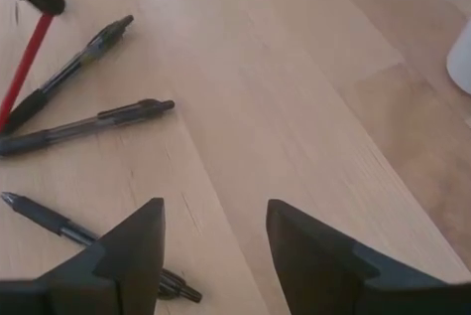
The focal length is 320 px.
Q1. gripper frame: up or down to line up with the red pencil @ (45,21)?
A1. up

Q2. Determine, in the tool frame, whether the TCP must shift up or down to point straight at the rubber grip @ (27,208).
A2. down

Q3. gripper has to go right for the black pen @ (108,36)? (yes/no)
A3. No.

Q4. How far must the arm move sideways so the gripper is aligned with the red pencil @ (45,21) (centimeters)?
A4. 11.5 left

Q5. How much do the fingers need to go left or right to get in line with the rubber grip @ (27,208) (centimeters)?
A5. 11.1 left

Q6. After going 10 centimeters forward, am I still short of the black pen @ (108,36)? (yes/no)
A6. Yes.

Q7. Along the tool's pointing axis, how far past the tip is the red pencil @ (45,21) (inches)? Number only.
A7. 6.0

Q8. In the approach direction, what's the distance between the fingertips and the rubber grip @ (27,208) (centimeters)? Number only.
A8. 7.8

